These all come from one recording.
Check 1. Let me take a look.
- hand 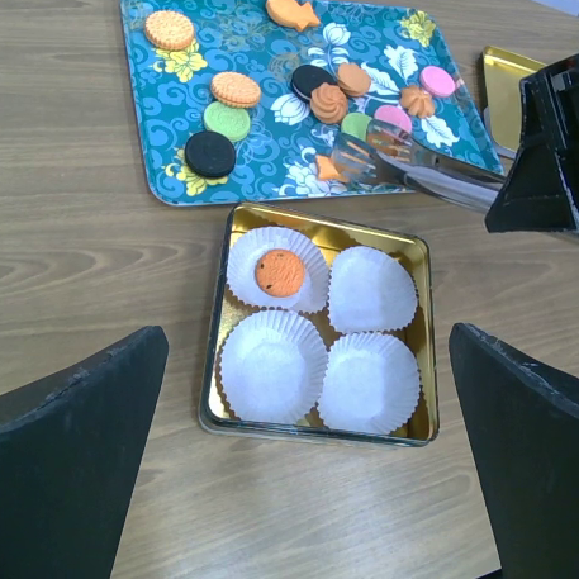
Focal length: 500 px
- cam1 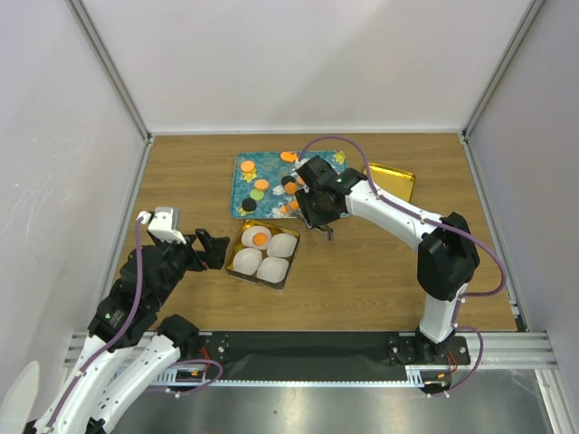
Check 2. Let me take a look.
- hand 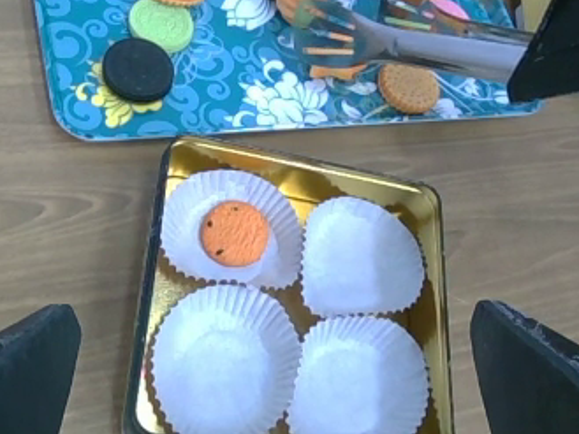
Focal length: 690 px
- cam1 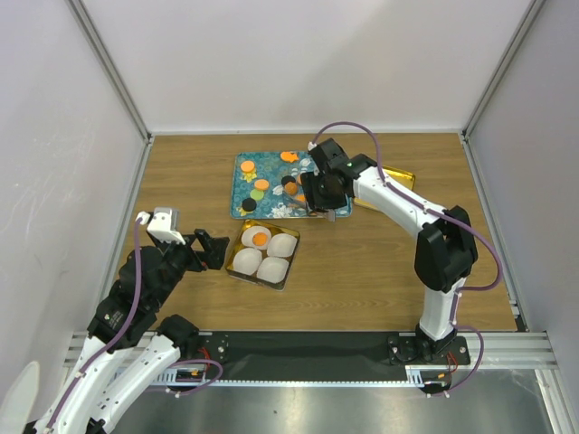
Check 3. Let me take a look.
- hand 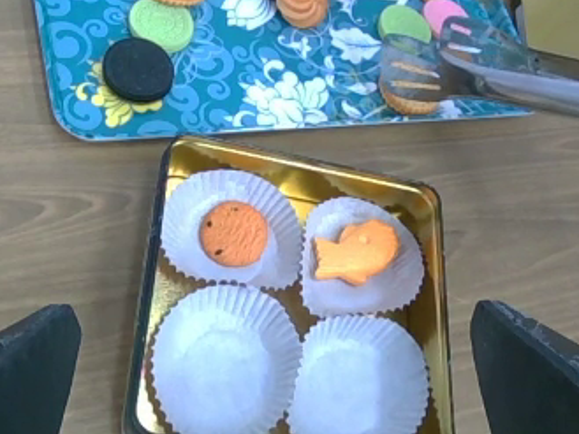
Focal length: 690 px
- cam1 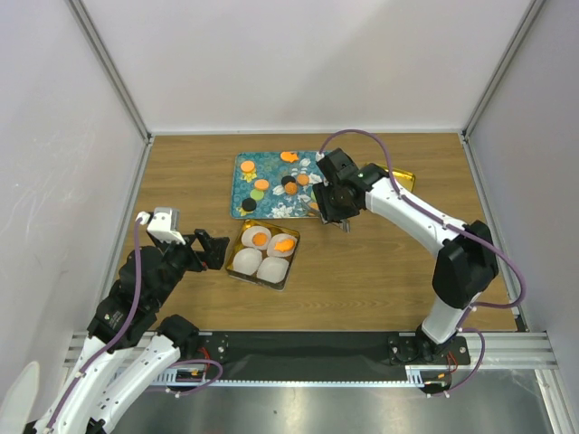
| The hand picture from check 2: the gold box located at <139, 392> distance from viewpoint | 35.3 cm. |
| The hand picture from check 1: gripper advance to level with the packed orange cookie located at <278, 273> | 18.5 cm. |
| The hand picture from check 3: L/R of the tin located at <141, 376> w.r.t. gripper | Left. |
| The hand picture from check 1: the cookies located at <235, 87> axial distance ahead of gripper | 35.9 cm. |
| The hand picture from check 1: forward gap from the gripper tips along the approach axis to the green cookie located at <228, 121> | 32.7 cm. |
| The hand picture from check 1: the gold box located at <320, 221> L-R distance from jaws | Right by 1.0 cm. |
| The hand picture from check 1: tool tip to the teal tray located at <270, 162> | 34.4 cm. |
